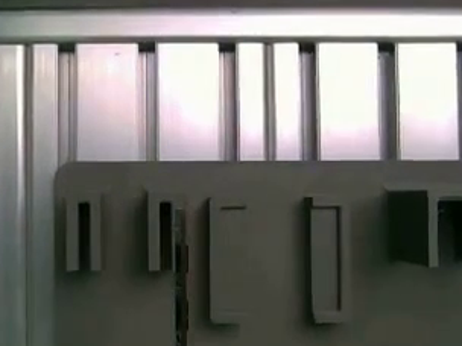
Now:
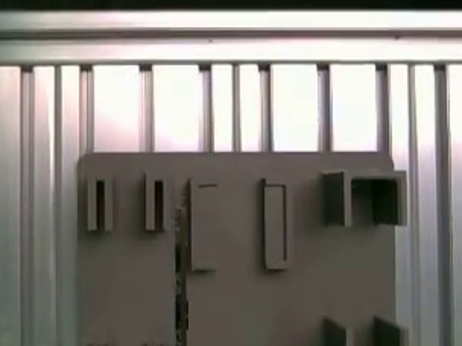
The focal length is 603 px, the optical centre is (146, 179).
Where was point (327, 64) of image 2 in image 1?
[392, 42]
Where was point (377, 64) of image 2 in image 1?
[459, 42]
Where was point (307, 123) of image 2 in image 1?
[364, 122]
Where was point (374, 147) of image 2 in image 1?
[456, 156]
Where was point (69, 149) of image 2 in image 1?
[43, 157]
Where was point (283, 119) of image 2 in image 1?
[332, 116]
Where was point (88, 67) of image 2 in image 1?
[70, 46]
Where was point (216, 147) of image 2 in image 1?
[243, 155]
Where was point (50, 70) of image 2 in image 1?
[19, 50]
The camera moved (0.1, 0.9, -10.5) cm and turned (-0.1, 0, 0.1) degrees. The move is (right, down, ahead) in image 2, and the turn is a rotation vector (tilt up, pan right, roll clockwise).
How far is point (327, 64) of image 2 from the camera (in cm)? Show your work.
Match in image 1: (392, 42)
Lens distortion: small
Corrected for the turn = (392, 42) rotated by (0.1, 0, -0.1) degrees = (392, 40)
Shift in x = 392 - 327 = 65 px
Pixels from centre = 392 - 146 = 246 px
Depth = (focal length · move right - pixels from centre · move ahead) / shift = (603 · 0.1 - 246 · (-10.5)) / 65 = (60.3 - (-2583)) / 65 = 2643.3 / 65 = 40.7 cm
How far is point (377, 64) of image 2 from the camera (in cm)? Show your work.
Match in image 1: (459, 42)
Lens distortion: small
Corrected for the turn = (459, 42) rotated by (0.1, 0, -0.1) degrees = (459, 40)
Shift in x = 459 - 377 = 82 px
Pixels from centre = 459 - 146 = 313 px
Depth = (focal length · move right - pixels from centre · move ahead) / shift = (603 · 0.1 - 313 · (-10.5)) / 82 = (60.3 - (-3286.5)) / 82 = 3346.8 / 82 = 40.8 cm
